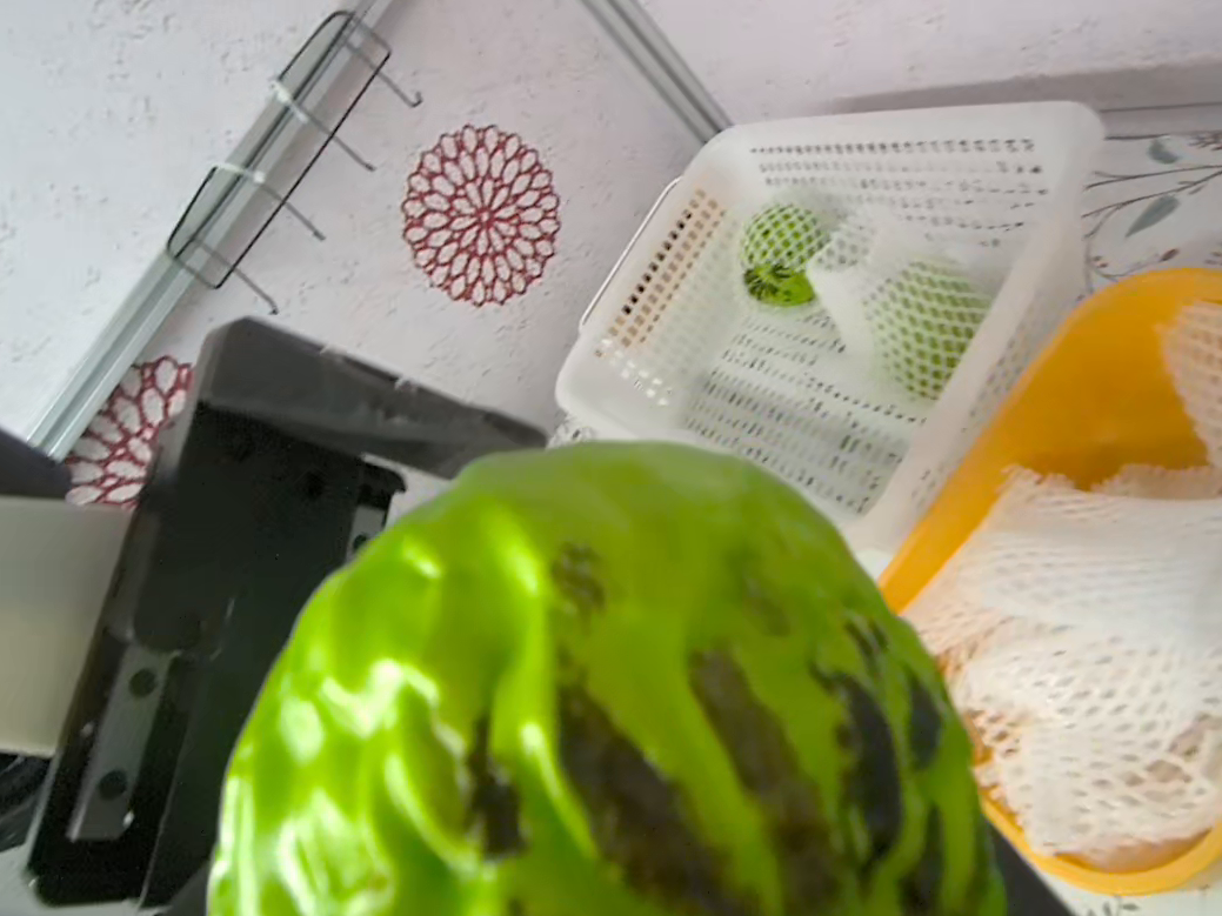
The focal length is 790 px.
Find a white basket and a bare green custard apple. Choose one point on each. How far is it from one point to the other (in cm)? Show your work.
White basket: pixel (727, 373), depth: about 66.9 cm
Bare green custard apple: pixel (523, 726), depth: about 5.6 cm
Offset in the image plane: about 10.3 cm
Depth offset = 66.9 - 5.6 = 61.3 cm
Distance = sqrt(offset in the image plane^2 + depth offset^2) = sqrt(10.3^2 + 61.3^2) = 62.2 cm
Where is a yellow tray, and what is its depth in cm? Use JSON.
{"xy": [1088, 416], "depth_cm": 41.5}
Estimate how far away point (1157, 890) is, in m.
0.268
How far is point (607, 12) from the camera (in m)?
0.814
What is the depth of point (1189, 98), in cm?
51.9
